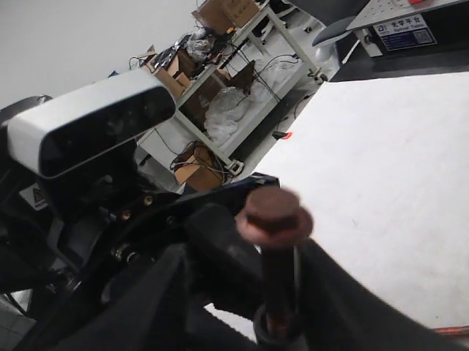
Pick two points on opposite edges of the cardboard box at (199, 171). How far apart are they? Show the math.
True size ≈ 26.7 cm
Edge pixels: (180, 183), (211, 164)
Size in pixels = √((211 − 180)² + (183 − 164)²) = 36 px
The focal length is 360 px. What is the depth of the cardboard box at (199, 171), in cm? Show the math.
Distance = focal length × true size ÷ size in pixels = 360 × 26.7 ÷ 36 = 267.0 cm
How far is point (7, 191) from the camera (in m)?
0.18
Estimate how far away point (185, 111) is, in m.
2.71
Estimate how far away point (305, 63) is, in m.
2.66
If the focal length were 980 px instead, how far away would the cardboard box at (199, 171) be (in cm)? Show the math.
Distance = focal length × true size ÷ size in pixels = 980 × 26.7 ÷ 36 = 726.8 cm
